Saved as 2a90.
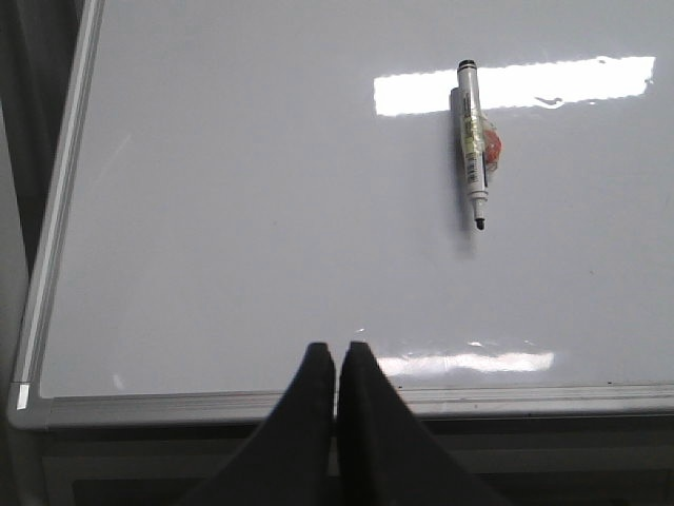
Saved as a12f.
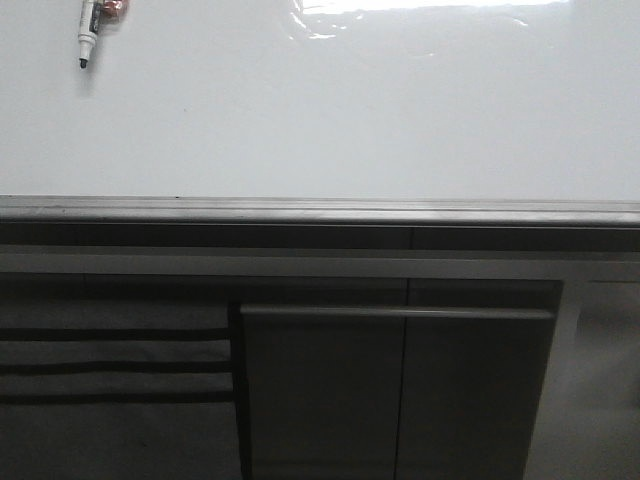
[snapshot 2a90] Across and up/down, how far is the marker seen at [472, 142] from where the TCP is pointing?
Right: 0.101 m, up: 0.001 m

